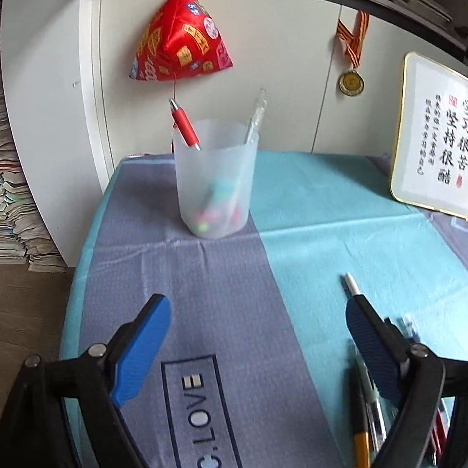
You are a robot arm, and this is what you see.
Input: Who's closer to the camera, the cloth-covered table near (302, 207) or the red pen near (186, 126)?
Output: The red pen sits closer.
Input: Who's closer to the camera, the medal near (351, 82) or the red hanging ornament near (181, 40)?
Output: The red hanging ornament sits closer.
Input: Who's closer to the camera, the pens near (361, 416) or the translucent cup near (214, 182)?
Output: The pens sits closer.
